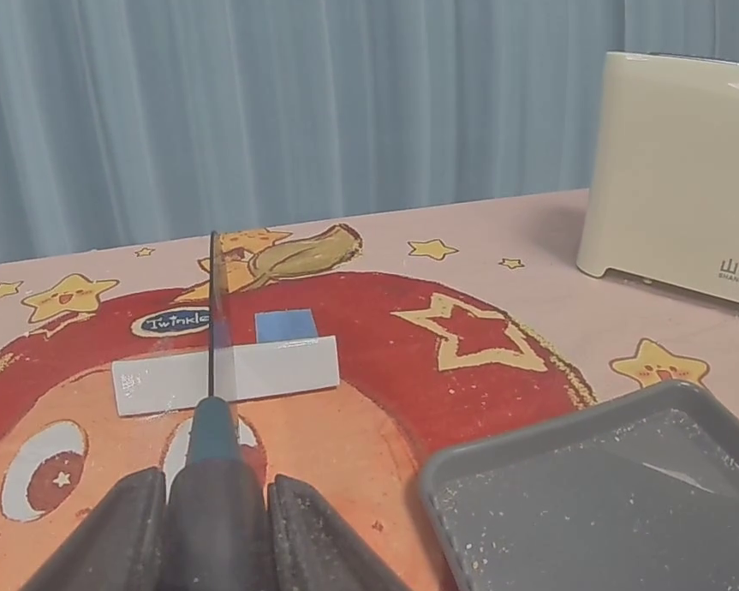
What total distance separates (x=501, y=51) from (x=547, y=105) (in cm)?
17.2

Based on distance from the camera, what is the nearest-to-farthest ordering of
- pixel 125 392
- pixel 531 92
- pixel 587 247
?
pixel 125 392
pixel 587 247
pixel 531 92

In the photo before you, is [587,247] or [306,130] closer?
[587,247]

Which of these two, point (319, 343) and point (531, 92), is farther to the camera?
point (531, 92)

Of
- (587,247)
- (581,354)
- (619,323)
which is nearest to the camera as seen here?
(581,354)

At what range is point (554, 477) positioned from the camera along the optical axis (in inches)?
7.10

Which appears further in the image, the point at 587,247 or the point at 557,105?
the point at 557,105

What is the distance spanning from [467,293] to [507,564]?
201 mm

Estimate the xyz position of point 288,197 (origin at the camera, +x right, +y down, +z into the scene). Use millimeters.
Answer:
(-165, -205, 914)

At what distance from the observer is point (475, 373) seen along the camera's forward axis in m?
0.247

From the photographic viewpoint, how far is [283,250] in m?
0.389

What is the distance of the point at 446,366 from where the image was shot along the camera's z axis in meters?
0.252

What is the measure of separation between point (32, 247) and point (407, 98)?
883 millimetres

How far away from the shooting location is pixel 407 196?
3.268ft

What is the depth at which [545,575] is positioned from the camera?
0.141 m

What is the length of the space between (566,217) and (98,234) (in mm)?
873

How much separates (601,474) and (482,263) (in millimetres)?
206

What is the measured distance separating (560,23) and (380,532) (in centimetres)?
107.5

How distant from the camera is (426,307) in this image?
12.06 inches

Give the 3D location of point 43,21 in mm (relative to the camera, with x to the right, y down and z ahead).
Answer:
(-590, -533, 595)

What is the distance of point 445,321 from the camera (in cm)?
29.1

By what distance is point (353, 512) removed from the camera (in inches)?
6.69

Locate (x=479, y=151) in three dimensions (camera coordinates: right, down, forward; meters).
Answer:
(0.259, -0.316, 1.003)
